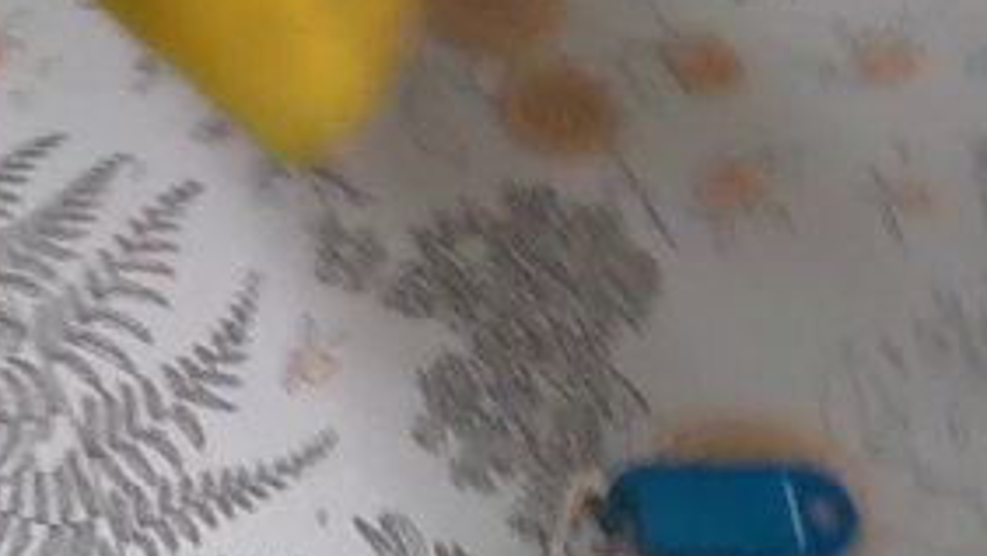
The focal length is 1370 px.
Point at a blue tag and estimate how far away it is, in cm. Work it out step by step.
Pixel: (687, 512)
Endpoints: (600, 515), (855, 515)
Size in pixels = 855 - 600 = 255 px
Actual size ≈ 4.8 cm
Distance = focal length × actual size / size in pixels = 1370 × 4.8 / 255 = 25.8 cm
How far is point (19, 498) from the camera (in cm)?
27.3
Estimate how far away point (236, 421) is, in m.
0.28
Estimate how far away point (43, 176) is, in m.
0.32
